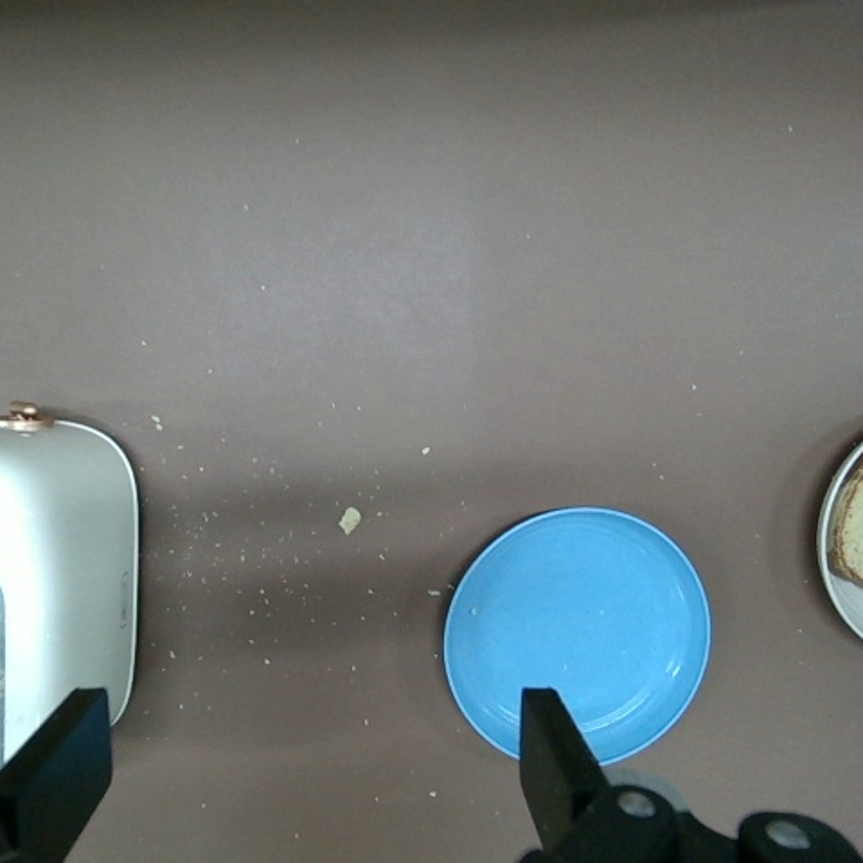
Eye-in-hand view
From the wrist camera's view, which side of the toaster faces toward the gripper: right or left?
a) left b) right
b
Which way should the camera pan to bring the toaster to the middle of the frame: left or right?
a) right b) left
b
To grab the blue plate seen at (581, 603), should the gripper move toward the right or left side of the image?
a) right b) left
a
